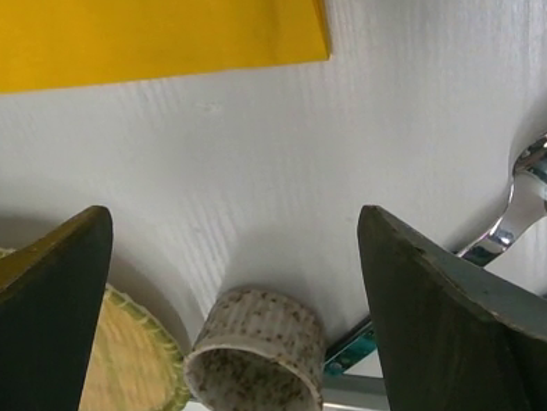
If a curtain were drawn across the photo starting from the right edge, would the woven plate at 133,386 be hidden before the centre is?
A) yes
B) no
B) no
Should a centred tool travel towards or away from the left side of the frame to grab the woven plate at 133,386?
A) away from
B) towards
B) towards
